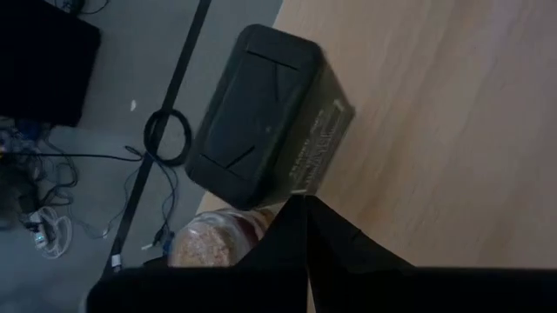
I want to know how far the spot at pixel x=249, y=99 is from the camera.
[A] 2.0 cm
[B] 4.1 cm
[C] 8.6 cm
C
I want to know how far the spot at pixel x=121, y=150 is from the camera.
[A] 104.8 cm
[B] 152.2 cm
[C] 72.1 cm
B
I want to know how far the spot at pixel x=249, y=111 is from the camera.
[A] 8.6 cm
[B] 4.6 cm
A
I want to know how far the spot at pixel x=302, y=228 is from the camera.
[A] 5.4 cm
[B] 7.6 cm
B
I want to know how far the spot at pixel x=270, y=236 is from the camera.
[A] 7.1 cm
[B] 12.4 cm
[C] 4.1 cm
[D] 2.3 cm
A
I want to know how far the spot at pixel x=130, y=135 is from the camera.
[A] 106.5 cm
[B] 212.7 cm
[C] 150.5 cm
C
